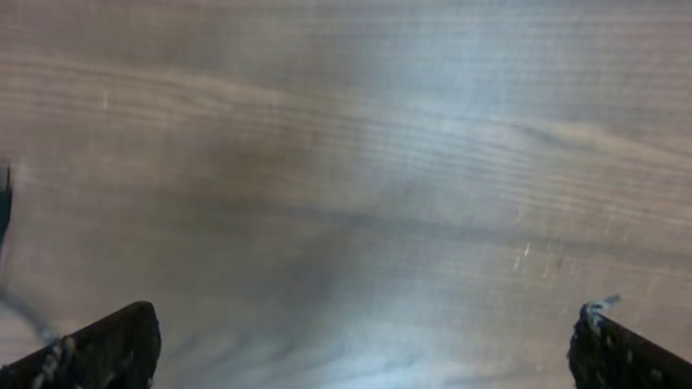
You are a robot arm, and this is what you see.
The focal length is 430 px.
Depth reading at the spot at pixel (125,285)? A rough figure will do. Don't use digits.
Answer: twenty-seven centimetres
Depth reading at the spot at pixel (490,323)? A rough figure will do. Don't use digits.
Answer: twenty-seven centimetres
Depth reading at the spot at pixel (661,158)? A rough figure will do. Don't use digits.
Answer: twenty-five centimetres
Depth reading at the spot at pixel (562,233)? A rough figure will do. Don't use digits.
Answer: twenty-six centimetres
